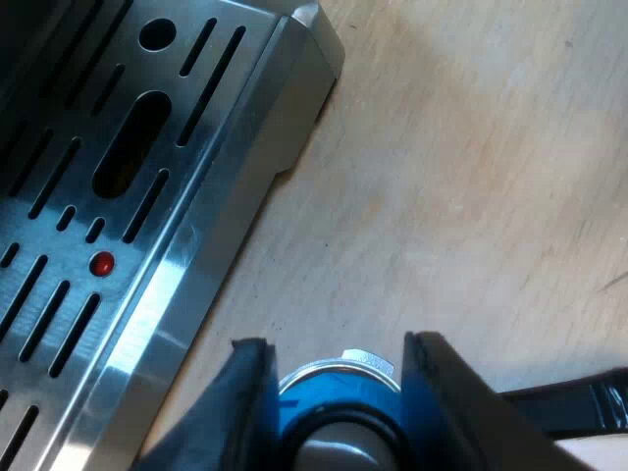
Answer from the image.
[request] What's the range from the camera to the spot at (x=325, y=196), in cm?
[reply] approx. 31.1 centimetres
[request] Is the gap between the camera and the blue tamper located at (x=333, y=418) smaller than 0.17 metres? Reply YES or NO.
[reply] YES
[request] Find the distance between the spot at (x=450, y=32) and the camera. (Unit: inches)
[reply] approx. 13.1 inches
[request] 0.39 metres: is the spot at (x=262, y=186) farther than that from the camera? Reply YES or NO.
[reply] NO
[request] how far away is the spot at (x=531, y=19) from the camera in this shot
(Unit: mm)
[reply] approx. 328 millimetres
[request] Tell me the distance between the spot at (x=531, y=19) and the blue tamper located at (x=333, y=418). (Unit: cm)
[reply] approx. 29.8 centimetres
